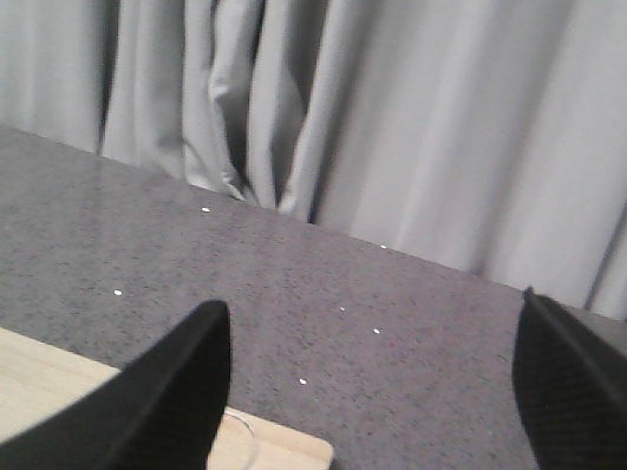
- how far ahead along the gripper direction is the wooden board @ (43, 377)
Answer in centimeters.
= 22.1
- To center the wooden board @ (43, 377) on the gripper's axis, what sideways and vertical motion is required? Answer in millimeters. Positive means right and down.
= [-222, 187]
